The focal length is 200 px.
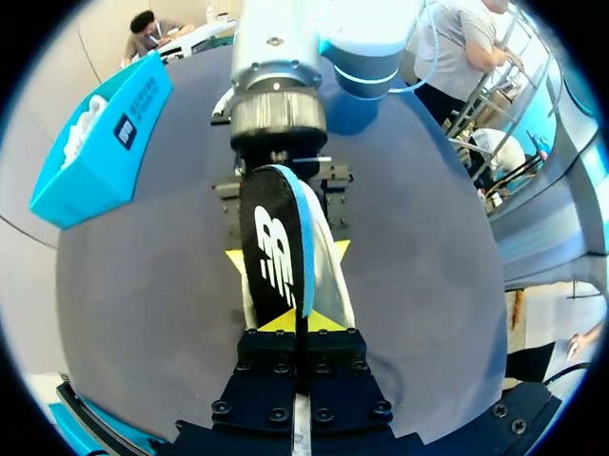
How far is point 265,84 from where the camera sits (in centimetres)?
14.2

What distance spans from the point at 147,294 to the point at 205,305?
96 millimetres

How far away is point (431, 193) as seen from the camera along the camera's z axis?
27.8 cm

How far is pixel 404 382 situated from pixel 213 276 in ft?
0.93

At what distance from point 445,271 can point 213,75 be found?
25.90 inches

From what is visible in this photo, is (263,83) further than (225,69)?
No

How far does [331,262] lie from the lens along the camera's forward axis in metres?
0.13

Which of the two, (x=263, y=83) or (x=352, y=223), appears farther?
(x=352, y=223)

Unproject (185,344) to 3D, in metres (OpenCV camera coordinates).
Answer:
(-0.146, 0.139, 0.190)

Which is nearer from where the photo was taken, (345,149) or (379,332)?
(379,332)

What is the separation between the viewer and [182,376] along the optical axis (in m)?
0.17

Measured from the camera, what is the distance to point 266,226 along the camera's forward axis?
11.6 centimetres

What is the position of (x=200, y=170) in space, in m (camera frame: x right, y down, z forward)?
(-0.155, -0.094, 0.267)

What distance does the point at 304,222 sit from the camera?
0.10 m

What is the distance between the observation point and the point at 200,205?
0.25 m

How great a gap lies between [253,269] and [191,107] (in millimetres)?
398

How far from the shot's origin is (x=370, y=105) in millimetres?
339
